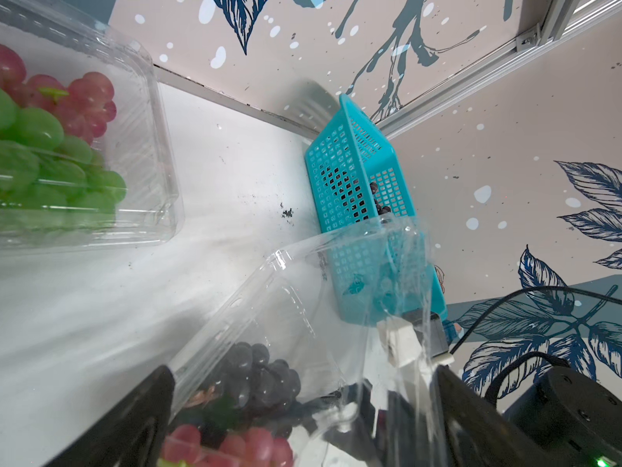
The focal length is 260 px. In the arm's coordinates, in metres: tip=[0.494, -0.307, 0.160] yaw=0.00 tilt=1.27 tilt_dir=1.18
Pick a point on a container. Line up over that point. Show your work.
Container: at (25, 190)
Going straight down, the gripper lands at: (130, 398)
Error right in the image ≈ -0.093 m
Error up in the image ≈ 0.061 m
Image right, in the arm's axes = (cos(yaw), sin(yaw)) = (cos(0.00), sin(0.00)) = (1.000, 0.000)
Image up, in the arm's axes = (-sin(yaw), cos(yaw)) = (0.000, 1.000)
Move = error right × image right + error up × image up = -0.093 × (1.000, 0.000) + 0.061 × (0.000, 1.000) = (-0.093, 0.061) m
Goal = tip + move = (0.494, -0.307) + (-0.093, 0.061) = (0.401, -0.246) m
Length of the move = √((-0.093)² + 0.061²) = 0.111 m
Lined up before the move (within 0.02 m)? 0.111 ≥ 0.02, so no
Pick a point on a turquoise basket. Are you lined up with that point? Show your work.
Turquoise basket: at (352, 158)
Going straight down, the gripper lands at: (130, 398)
Error right in the image ≈ 0.162 m
Error up in the image ≈ 0.281 m
Image right, in the arm's axes = (cos(yaw), sin(yaw)) = (cos(0.00), sin(0.00)) = (1.000, 0.000)
Image up, in the arm's axes = (-sin(yaw), cos(yaw)) = (0.000, 1.000)
Move = error right × image right + error up × image up = 0.162 × (1.000, 0.000) + 0.281 × (0.000, 1.000) = (0.162, 0.281) m
Goal = tip + move = (0.494, -0.307) + (0.162, 0.281) = (0.656, -0.026) m
Length of the move = √(0.162² + 0.281²) = 0.324 m
Lined up (within 0.02 m)? 0.324 ≥ 0.02, so no
